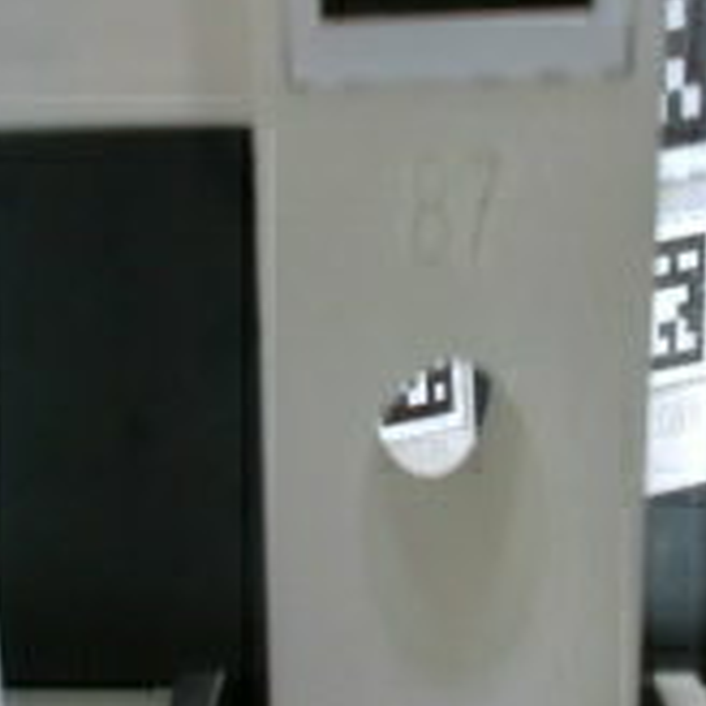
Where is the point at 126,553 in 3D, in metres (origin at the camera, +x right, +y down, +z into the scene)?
(-0.072, 0.036, 0.220)

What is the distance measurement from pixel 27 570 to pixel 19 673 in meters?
0.021

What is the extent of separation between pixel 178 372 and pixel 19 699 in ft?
0.259

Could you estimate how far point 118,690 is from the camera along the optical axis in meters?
0.227

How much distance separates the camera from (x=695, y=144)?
98mm

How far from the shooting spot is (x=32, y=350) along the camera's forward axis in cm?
21.0

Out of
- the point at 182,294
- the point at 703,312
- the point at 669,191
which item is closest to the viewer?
the point at 669,191

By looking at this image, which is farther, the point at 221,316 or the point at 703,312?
the point at 221,316

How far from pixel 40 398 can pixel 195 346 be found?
48 millimetres

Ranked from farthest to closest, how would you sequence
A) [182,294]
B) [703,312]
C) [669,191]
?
[182,294] → [703,312] → [669,191]

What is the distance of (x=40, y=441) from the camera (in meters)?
0.214

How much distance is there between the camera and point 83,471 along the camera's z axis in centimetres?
21.6

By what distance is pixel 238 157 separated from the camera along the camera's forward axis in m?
0.201

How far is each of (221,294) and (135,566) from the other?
5.8cm

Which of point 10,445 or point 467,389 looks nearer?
point 467,389

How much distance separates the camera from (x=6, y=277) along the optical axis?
0.676 ft

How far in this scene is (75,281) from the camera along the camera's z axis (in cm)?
20.6

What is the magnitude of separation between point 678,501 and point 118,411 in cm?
17.6

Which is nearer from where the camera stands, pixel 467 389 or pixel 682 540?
pixel 467 389

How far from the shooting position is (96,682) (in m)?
0.227

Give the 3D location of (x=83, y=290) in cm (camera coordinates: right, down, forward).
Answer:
(-8.0, -1.0, 20.7)

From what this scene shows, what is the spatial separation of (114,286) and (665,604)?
0.183 meters

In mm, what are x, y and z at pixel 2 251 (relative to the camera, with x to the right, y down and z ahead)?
(-102, -17, 205)
